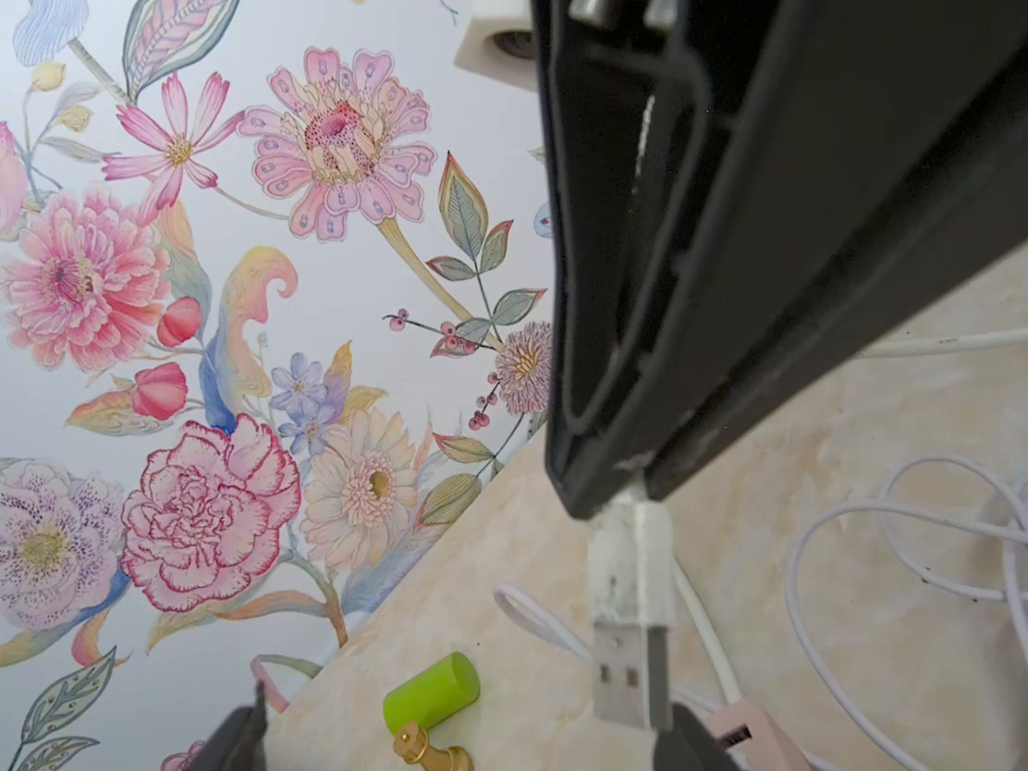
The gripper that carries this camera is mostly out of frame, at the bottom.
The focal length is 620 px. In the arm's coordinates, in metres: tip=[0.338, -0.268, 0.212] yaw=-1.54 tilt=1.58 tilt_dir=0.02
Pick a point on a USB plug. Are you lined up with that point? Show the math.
USB plug: pixel (629, 618)
Where the gripper would land if it went straight down: below the image
Offset right in the image: about 0.032 m
Offset up in the image: about -0.001 m
Image right, in the arm's axes = (cos(yaw), sin(yaw)) = (cos(-1.54), sin(-1.54)) = (0.031, -1.000)
Image up, in the arm's axes = (-sin(yaw), cos(yaw)) = (1.000, 0.031)
Move = offset right * image right + offset up * image up = 0.032 * (0.031, -1.000) + (-0.001) * (1.000, 0.031) = (0.000, -0.032) m
Target = tip + move = (0.338, -0.268) + (0.000, -0.032) = (0.338, -0.300) m
Distance to move = sqrt(0.000^2 + (-0.032)^2) = 0.032 m
Lined up (within 0.02 m)? 0.032 >= 0.02, so no
